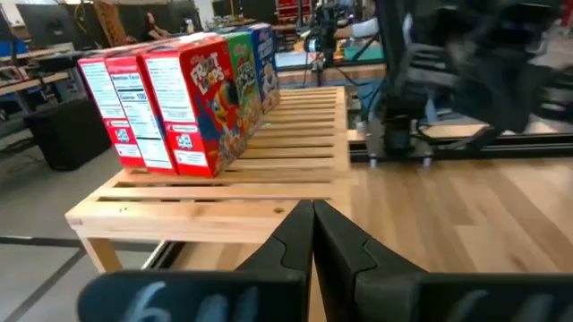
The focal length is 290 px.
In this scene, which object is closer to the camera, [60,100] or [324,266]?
[324,266]

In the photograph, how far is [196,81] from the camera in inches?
9.93

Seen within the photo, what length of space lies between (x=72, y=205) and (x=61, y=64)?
6.391 feet

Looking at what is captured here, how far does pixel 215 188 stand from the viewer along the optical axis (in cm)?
27.1

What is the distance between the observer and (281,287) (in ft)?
0.11

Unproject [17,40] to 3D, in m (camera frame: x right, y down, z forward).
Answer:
(-2.865, -1.298, 3.040)

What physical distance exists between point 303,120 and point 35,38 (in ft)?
13.71

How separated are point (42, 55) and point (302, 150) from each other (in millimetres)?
4138

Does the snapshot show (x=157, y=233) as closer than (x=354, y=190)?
Yes

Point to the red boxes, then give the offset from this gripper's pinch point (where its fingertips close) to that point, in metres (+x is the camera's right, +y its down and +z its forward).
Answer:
(180, 107), offset (-0.106, -0.068, 0.146)

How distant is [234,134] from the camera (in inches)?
12.20

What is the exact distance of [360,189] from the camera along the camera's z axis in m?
0.54

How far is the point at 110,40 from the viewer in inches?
159.58

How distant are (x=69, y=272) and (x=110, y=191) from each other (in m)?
1.83

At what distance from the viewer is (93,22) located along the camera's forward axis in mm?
3782

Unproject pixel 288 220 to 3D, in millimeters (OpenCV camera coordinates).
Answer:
(0, 17, 85)

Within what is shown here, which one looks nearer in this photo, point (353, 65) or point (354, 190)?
point (354, 190)

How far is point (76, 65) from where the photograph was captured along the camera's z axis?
337.2cm
